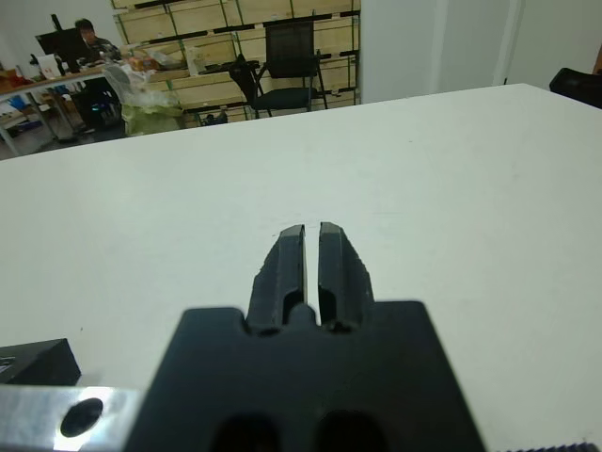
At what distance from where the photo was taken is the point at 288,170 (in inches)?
13.47

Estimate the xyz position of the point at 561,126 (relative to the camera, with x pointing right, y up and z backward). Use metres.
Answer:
(0.328, 0.151, -0.358)

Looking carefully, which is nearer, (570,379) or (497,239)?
(570,379)

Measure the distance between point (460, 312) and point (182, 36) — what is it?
2.513m

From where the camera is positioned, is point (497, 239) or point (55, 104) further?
point (55, 104)

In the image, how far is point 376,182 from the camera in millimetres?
297

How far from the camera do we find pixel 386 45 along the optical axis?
1.902 m

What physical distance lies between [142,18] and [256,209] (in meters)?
2.442

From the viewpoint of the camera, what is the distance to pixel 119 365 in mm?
166

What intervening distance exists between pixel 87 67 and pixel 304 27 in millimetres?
1804

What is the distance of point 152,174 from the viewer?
1.251 feet

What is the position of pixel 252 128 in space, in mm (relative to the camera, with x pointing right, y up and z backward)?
(-103, 199, -491)

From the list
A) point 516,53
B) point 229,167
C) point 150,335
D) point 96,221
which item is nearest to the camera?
point 150,335

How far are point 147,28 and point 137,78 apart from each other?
42.5cm

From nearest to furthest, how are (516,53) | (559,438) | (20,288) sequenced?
1. (559,438)
2. (20,288)
3. (516,53)

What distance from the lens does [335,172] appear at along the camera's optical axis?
1.063 feet

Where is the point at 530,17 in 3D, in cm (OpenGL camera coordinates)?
(132.0, 135.1, -161.4)

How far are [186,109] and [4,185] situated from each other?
1901mm

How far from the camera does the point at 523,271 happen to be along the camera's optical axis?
185 mm

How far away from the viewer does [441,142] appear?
35.5 cm

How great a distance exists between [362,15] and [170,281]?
2231 mm

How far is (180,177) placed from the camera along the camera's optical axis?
36.2cm

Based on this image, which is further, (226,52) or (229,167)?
(226,52)
